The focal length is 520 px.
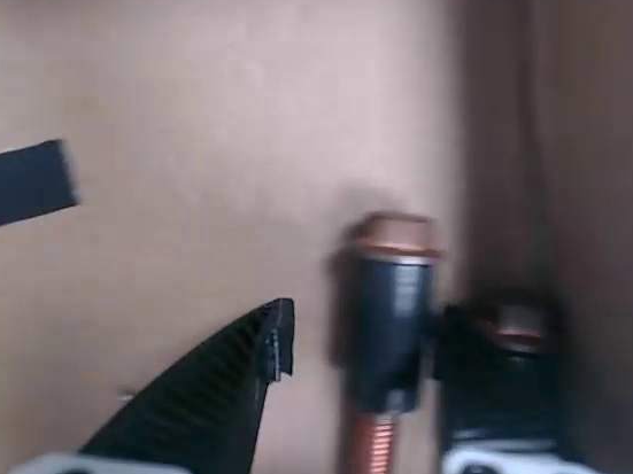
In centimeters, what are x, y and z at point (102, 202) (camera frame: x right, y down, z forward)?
(-5.5, -0.9, 13.5)

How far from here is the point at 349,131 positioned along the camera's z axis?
0.420 ft

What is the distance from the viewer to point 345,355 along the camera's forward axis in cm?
13.4

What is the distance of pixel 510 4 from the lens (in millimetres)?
121

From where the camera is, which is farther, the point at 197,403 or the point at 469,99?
the point at 469,99

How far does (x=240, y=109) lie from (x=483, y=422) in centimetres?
9.0

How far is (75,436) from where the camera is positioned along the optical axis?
0.464 ft

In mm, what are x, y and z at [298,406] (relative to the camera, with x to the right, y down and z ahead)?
(-5, 45, 136)

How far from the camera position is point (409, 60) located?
12.2 cm

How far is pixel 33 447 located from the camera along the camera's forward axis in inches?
5.61

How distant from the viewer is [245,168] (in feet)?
0.430

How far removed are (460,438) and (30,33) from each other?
133mm

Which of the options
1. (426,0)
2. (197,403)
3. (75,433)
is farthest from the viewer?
(75,433)

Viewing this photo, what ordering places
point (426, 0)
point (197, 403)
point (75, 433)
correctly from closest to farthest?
point (197, 403) < point (426, 0) < point (75, 433)

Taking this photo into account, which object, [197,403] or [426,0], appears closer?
[197,403]

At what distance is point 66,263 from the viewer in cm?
13.7

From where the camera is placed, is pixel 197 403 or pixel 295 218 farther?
pixel 295 218

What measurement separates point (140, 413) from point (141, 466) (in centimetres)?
1.7

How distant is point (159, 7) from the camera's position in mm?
126

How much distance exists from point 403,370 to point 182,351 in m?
0.058

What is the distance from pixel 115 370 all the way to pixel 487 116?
0.379ft

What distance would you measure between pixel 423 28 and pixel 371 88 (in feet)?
0.059

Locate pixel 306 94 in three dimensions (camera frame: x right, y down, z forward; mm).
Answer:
(-3, -35, 128)
